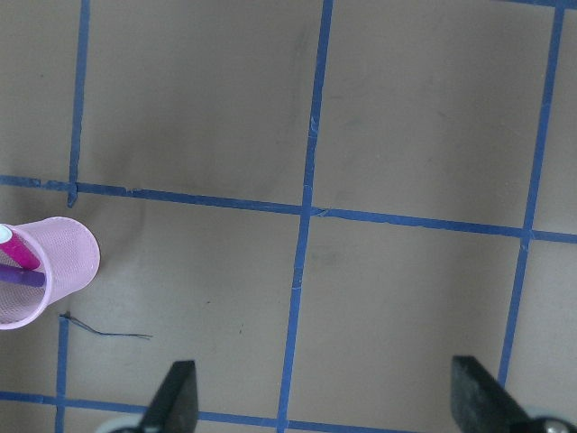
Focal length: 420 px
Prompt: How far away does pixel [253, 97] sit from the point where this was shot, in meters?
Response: The camera is 0.434 m from pixel [253, 97].

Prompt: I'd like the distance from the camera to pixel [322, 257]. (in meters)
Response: Maybe 0.451 m.

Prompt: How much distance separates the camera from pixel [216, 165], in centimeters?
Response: Approximately 44.0 cm.

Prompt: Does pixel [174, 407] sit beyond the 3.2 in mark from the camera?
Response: yep

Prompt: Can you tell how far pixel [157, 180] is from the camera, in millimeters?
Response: 441 mm, roughly.

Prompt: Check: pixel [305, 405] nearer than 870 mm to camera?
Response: yep

